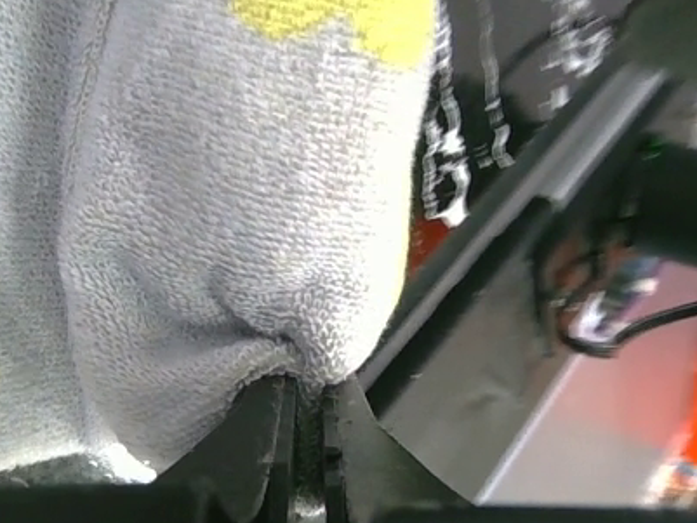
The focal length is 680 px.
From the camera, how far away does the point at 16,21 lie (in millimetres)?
114

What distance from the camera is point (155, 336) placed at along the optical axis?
118mm

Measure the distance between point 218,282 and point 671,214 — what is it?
0.984 ft

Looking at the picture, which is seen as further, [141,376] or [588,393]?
[588,393]

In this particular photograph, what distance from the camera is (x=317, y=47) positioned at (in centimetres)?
10.6

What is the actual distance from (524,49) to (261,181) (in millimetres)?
195

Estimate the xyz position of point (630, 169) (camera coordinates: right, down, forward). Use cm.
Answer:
(14.8, -4.8, 36.5)

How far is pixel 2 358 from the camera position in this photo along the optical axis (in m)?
0.129

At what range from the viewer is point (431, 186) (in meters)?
0.247

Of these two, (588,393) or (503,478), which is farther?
(588,393)

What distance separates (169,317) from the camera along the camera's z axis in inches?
4.58

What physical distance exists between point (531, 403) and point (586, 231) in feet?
0.327

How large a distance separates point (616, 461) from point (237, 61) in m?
0.563

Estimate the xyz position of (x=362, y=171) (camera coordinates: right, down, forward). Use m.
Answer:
(0.002, -0.015, 0.111)

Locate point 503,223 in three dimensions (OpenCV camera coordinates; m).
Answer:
(0.069, -0.017, 0.306)

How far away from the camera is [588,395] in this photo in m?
0.457

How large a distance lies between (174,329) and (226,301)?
0.48 inches

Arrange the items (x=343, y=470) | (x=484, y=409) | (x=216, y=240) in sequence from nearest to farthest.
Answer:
(x=343, y=470)
(x=216, y=240)
(x=484, y=409)

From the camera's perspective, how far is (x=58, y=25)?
0.390 feet

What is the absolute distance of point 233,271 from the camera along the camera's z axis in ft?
0.363

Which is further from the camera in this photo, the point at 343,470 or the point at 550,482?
the point at 550,482

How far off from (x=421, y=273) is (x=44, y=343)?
15.4cm

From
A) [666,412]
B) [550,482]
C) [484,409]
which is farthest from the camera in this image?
[666,412]
